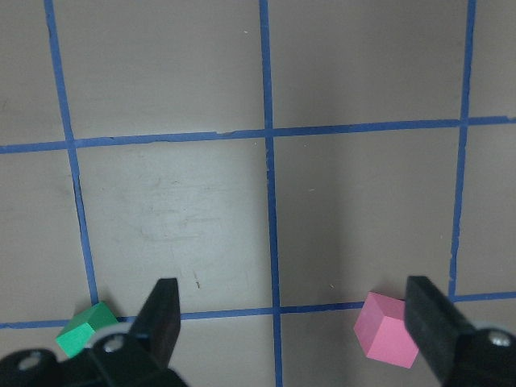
Tell me how to nudge the arm so it's aiming right at the green cube seen at (72, 339). Answer in millimetres. left by 249 mm / down by 197 mm
For the tool to point directly at the pink cube seen at (384, 338), does it move up or down in the camera picture? down
How far away along the pointing direction is the pink cube seen at (384, 338) from the gripper fingertips in millimetres? 266 mm
Work out how far the green cube seen at (72, 339) is from the camera's viewpoint. Answer in millimetres. 456 mm
Relative to the gripper, is the pink cube seen at (384, 338) on the left? Answer yes or no. no
